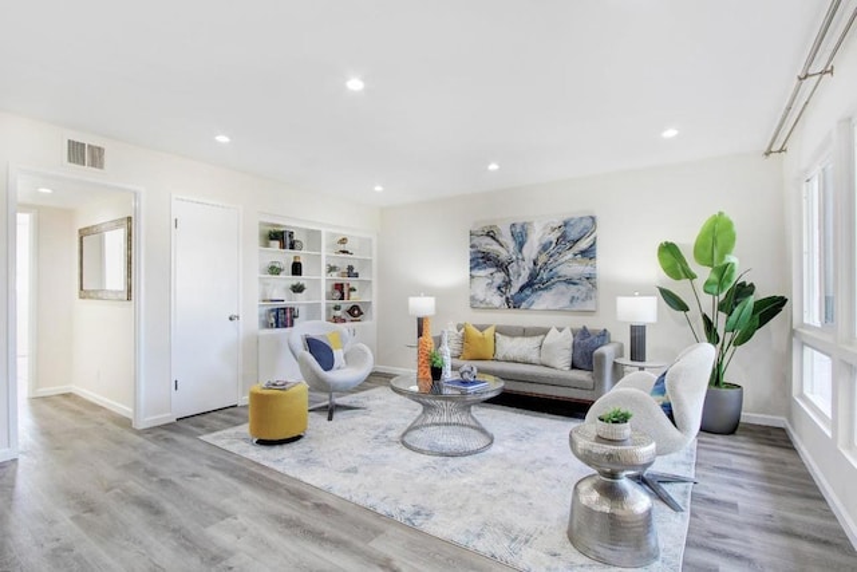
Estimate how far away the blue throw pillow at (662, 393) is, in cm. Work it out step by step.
Edges: (667, 369), (674, 424)
Real size ≈ 35.8 cm
Apparent size = √((674 - 667)² + (424 - 369)²) = 55 px
Focal length ≈ 430 px
Distance from the camera = focal length × real size / apparent size = 430 × 35.8 / 55 = 279.9 cm
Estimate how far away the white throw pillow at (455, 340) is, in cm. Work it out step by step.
Edges: (450, 326), (460, 357)
Real size ≈ 39.0 cm
Apparent size = √((460 - 450)² + (357 - 326)²) = 33 px
Distance from the camera = focal length × real size / apparent size = 430 × 39.0 / 33 = 508.2 cm
